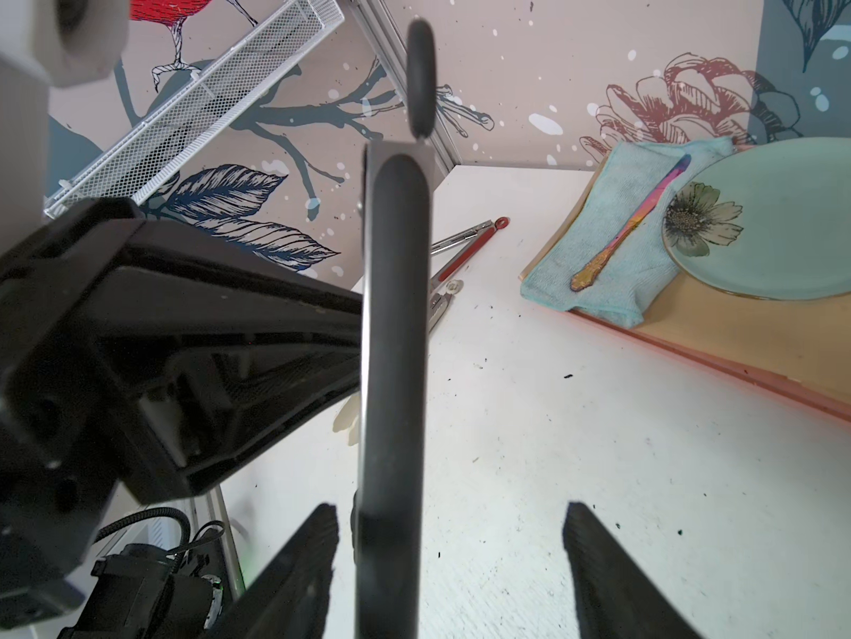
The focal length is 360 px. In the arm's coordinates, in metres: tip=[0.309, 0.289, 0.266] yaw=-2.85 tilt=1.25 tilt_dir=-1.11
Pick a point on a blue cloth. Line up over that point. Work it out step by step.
Blue cloth: pixel (638, 271)
Going straight down, the gripper lands at: (449, 520)
Offset right in the image ≈ 0.115 m
Offset up in the image ≈ 0.275 m
Image right, in the arm's axes = (cos(yaw), sin(yaw)) = (cos(-2.85), sin(-2.85)) = (-0.958, -0.287)
Image up, in the arm's axes = (-sin(yaw), cos(yaw)) = (0.287, -0.958)
Move = offset right × image right + offset up × image up = 0.115 × (-0.958, -0.287) + 0.275 × (0.287, -0.958) = (-0.031, -0.296) m
New position = tip + move = (0.309, 0.289) + (-0.031, -0.296) = (0.278, -0.007) m
Distance to move = √((-0.031)² + (-0.296)²) = 0.298 m
Lined up before the move (within 0.02 m)? 0.298 ≥ 0.02, so no
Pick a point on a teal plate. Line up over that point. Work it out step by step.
Teal plate: pixel (808, 218)
Going straight down, the gripper lands at: (449, 520)
Offset right in the image ≈ 0.263 m
Offset up in the image ≈ 0.268 m
Image right, in the arm's axes = (cos(yaw), sin(yaw)) = (cos(-2.85), sin(-2.85)) = (-0.958, -0.287)
Image up, in the arm's axes = (-sin(yaw), cos(yaw)) = (0.287, -0.958)
Move = offset right × image right + offset up × image up = 0.263 × (-0.958, -0.287) + 0.268 × (0.287, -0.958) = (-0.175, -0.332) m
New position = tip + move = (0.309, 0.289) + (-0.175, -0.332) = (0.134, -0.043) m
Distance to move = √((-0.175)² + (-0.332)²) = 0.375 m
Lined up before the move (within 0.02 m)? 0.375 ≥ 0.02, so no
